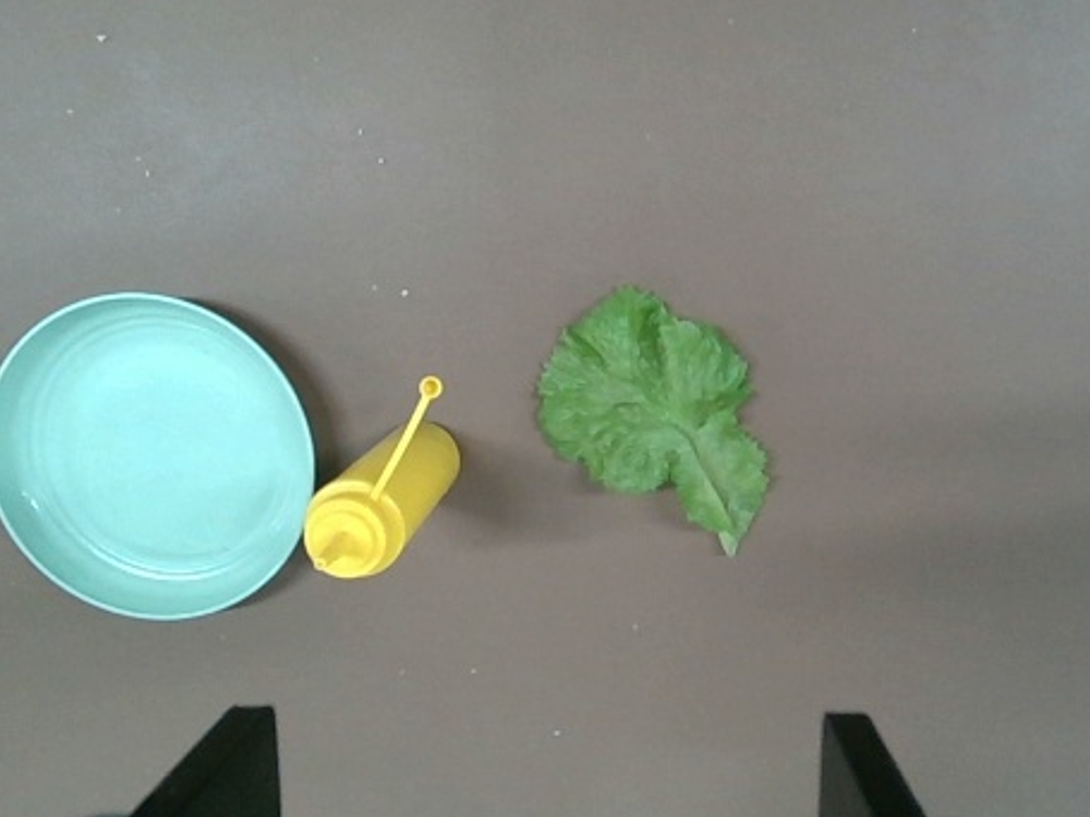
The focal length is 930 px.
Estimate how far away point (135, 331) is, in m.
0.546
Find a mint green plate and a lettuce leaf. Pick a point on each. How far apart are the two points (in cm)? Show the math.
Mint green plate: at (147, 451), depth ~ 56.3 cm
Lettuce leaf: at (643, 386), depth ~ 54.3 cm
Difference across the image ~ 30.5 cm
Depth difference = 56.3 - 54.3 = 2.0 cm
Straight-line distance = sqrt(difference across the image**2 + depth difference**2) = sqrt(30.5**2 + 2.0**2) = 30.6 cm
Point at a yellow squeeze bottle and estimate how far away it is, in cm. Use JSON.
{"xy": [370, 511], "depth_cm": 41.3}
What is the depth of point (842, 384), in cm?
55.1
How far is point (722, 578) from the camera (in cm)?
57.5
